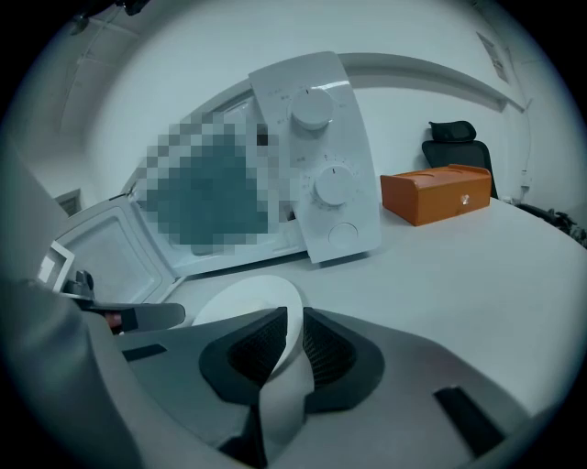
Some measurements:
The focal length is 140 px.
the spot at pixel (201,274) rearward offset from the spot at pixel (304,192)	16 centimetres
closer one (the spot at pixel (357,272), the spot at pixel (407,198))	the spot at pixel (357,272)
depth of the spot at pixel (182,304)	21 centimetres
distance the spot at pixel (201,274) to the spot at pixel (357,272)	34 centimetres
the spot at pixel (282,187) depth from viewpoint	17 centimetres
